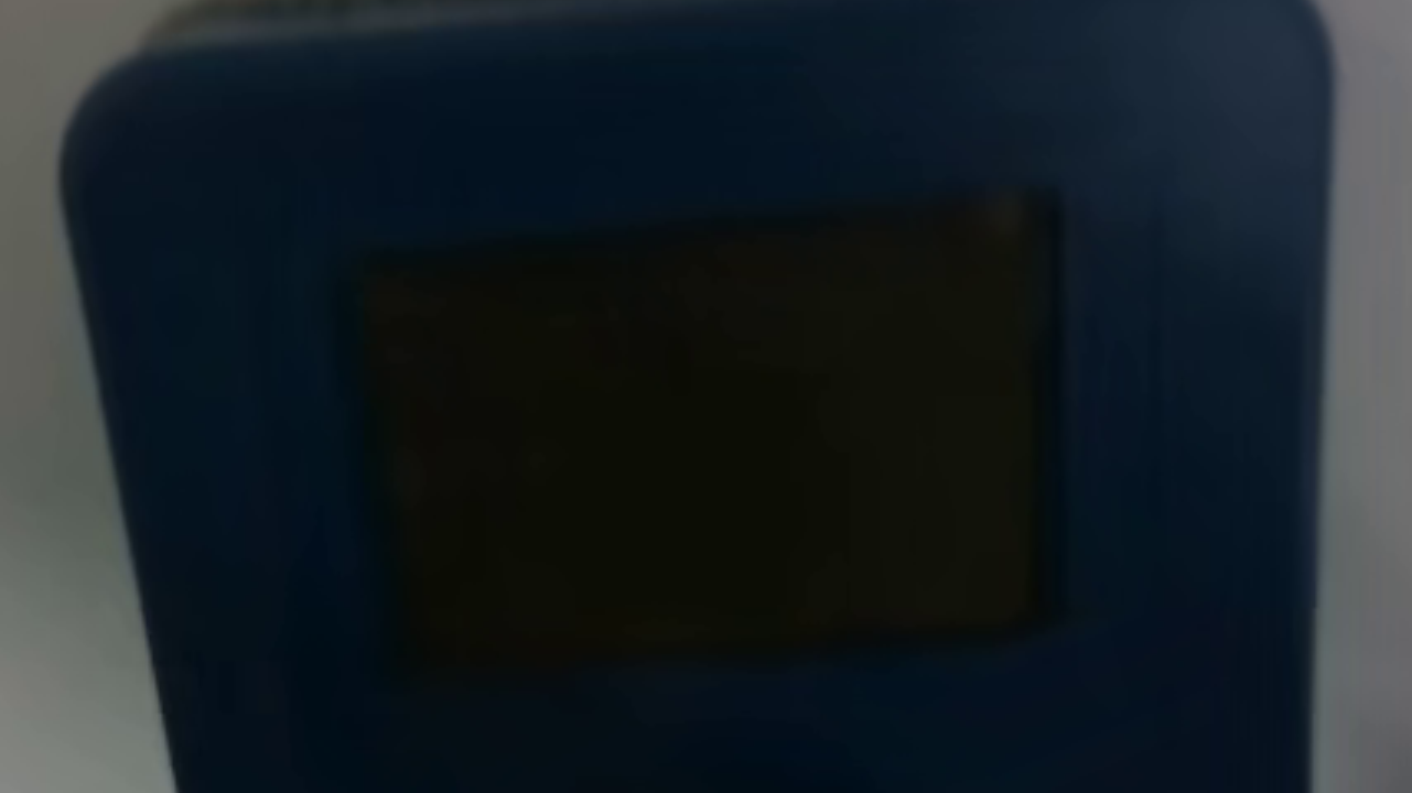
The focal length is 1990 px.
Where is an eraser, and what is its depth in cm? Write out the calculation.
Pixel: (709, 692)
Edges: (143, 607), (1314, 607)
Size in the image = 1314 − 143 = 1171 px
Real size ≈ 5.4 cm
Depth = focal length × real size / size in the image = 1990 × 5.4 / 1171 = 9.2 cm
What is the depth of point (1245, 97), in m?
0.084
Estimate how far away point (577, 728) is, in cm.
9.6
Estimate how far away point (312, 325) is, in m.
0.090
